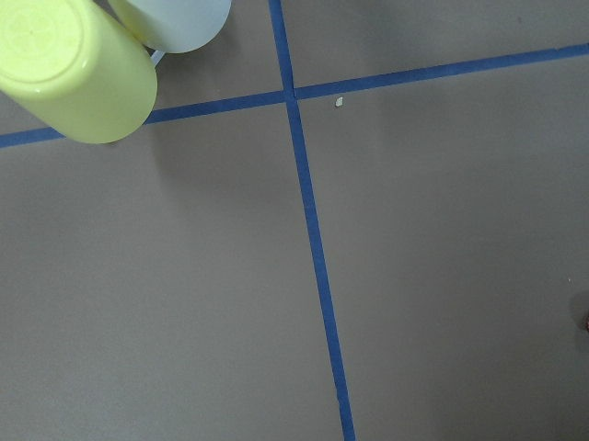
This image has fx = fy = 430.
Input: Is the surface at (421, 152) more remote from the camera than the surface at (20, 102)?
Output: yep
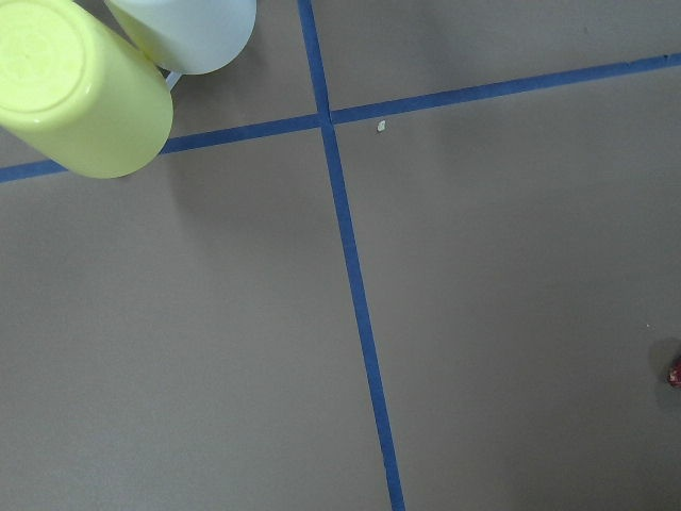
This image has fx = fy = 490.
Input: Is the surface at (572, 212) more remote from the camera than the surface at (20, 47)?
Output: yep
